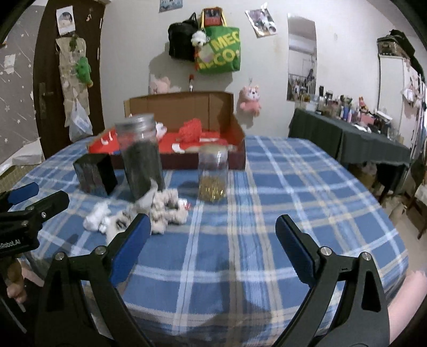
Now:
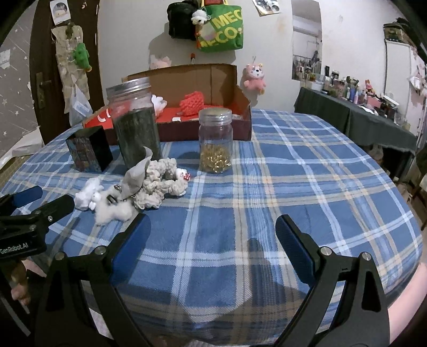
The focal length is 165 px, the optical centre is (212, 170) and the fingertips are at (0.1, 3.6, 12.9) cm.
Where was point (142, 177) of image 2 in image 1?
[149, 207]
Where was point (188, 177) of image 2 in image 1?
[188, 207]
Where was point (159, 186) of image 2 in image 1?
[164, 214]
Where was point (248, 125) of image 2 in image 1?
[242, 157]
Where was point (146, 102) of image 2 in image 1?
[151, 138]
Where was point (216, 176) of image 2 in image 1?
[212, 206]
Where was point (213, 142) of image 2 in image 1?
[210, 174]
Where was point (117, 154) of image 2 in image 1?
[121, 179]
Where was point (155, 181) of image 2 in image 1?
[160, 210]
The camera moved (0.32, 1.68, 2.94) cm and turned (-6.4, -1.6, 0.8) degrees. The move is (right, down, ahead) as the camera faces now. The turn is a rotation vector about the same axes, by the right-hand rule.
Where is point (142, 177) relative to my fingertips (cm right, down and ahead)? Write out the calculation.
Match in image 1: (149, 207)
Lens distortion: small
Without the rotation = (149, 207) rotated by (6.4, 1.6, -0.8) degrees = (156, 189)
Parallax in x = 156 − 142 = 14 px
Pixels from centre = 156 − 212 = -56 px
Depth = (focal length × move right − pixels from centre × move ahead) ÷ parallax = (165 × 0.32 − (-56) × 2.94) ÷ 14 = (52.8 − (-164.64)) ÷ 14 = 217.44 ÷ 14 = 15.5 cm
Right of the camera ≈ -7.1 cm
Down from the camera ≈ 0.7 cm
Offset = (right, down, depth) − fingertips = (-7.1, 0.7, 15.5) − (0.1, 3.6, 12.9) = (-7.2, -2.9, 2.6) cm
Between the fingers? no
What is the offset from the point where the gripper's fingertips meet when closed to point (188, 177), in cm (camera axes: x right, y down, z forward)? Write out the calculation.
Match in image 1: (188, 207)
Lens distortion: too large to triangulate
Estimated depth ≈ 19.2 cm
Right of the camera = (x − centre x) × depth ÷ focal length = (188 − 212) × 19.2 ÷ 165 = -2.8 cm
Down from the camera = (y − centre y) × depth ÷ focal length = (177 − 170) × 19.2 ÷ 165 = 0.8 cm
Offset = (right, down, depth) − fingertips = (-2.8, 0.8, 19.2) − (0.1, 3.6, 12.9) = (-2.9, -2.8, 6.3) cm
Between the fingers? no
